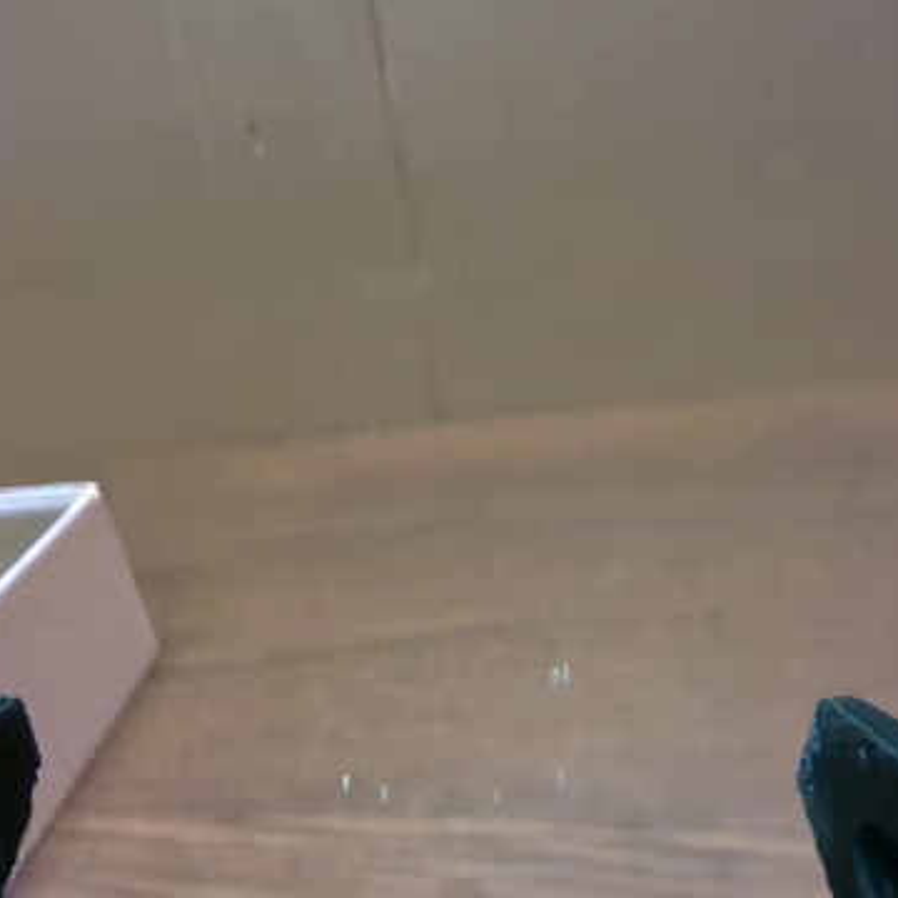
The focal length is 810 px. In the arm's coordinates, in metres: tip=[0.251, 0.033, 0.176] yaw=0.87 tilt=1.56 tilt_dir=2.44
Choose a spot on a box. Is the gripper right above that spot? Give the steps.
Box: pixel (33, 607)
Where the gripper would land: below the picture
Gap right in the picture ≈ -0.178 m
Gap up in the picture ≈ 0.205 m
Picture right, in the arm's axes = (cos(yaw), sin(yaw)) = (cos(0.87), sin(0.87)) = (0.645, 0.764)
Picture up, in the arm's axes = (-sin(yaw), cos(yaw)) = (-0.764, 0.645)
Move = gap right × picture right + gap up × picture up = -0.178 × (0.645, 0.764) + 0.205 × (-0.764, 0.645) = (-0.271, -0.004) m
Target = tip + move = (0.251, 0.033) + (-0.271, -0.004) = (-0.020, 0.029) m
Distance to move = √((-0.271)² + (-0.004)²) = 0.271 m
Lined up (within 0.02 m)? 0.271 ≥ 0.02, so no
